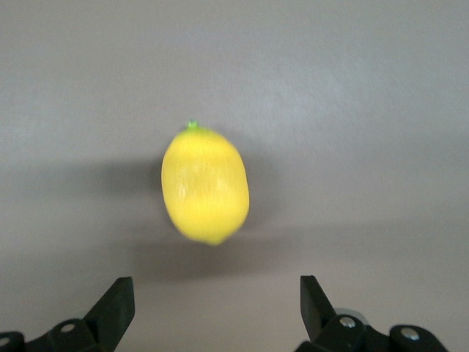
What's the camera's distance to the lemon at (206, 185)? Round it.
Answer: 18 centimetres.
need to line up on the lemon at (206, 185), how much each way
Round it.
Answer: 1 centimetre left, then 5 centimetres up.
